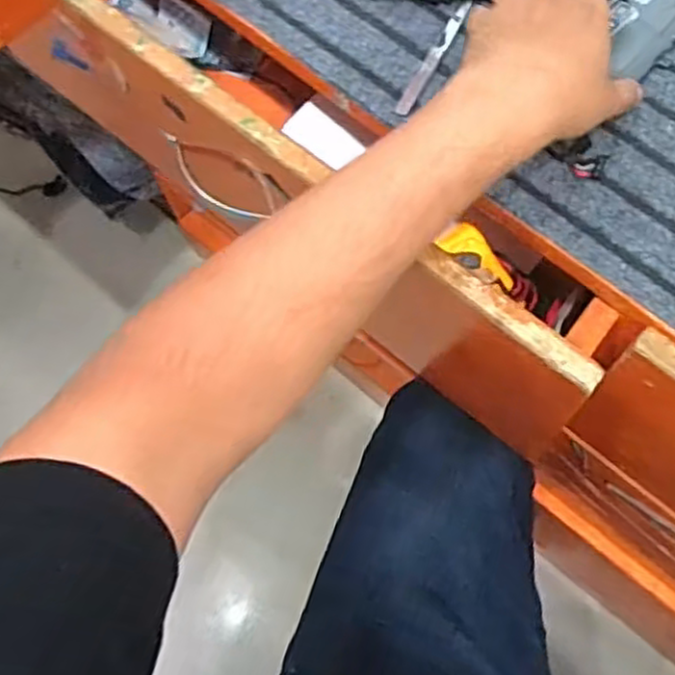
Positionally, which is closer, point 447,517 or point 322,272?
point 322,272

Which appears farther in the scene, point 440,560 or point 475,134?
point 440,560

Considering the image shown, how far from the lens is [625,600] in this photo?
107.2 centimetres

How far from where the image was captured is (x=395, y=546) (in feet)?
1.968

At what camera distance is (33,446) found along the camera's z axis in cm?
31.2

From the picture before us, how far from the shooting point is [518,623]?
58.0 centimetres

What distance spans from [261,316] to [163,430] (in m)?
0.058

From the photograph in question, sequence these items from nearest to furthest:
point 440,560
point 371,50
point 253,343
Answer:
1. point 253,343
2. point 371,50
3. point 440,560

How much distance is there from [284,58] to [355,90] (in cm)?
5.6

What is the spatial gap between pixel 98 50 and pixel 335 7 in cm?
17.4

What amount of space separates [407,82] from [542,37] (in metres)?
0.118

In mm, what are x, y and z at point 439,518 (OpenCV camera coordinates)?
(85, 138, 603)

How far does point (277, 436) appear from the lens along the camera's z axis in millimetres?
1115

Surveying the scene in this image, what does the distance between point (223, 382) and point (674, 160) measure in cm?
29.9

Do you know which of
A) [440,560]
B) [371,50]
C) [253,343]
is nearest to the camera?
[253,343]

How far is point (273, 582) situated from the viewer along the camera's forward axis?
1101mm

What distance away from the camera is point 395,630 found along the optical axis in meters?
0.569

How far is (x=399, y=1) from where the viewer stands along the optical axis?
0.477 meters

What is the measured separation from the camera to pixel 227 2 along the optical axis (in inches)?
19.14

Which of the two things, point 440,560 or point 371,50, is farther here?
point 440,560

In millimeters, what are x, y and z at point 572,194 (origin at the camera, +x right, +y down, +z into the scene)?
(141, -85, 417)

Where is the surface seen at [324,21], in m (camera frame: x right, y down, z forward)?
(-0.008, -0.213, 0.477)

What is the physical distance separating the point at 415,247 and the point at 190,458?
130mm
